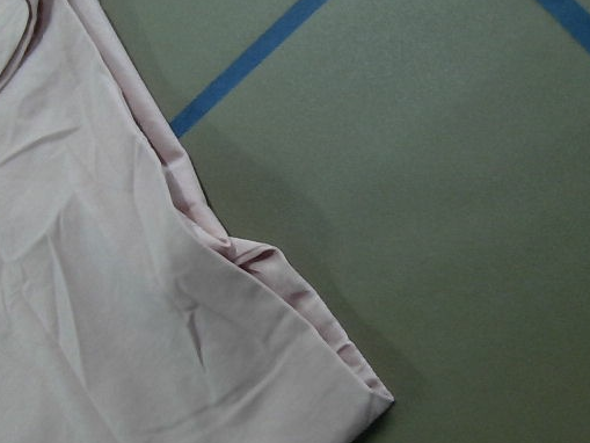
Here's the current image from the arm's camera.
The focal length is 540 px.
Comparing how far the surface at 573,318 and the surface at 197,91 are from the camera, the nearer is the surface at 573,318.
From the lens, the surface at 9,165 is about 29.4 cm away.
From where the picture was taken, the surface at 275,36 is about 24.7 cm away.
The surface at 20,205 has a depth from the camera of 28.8 cm.
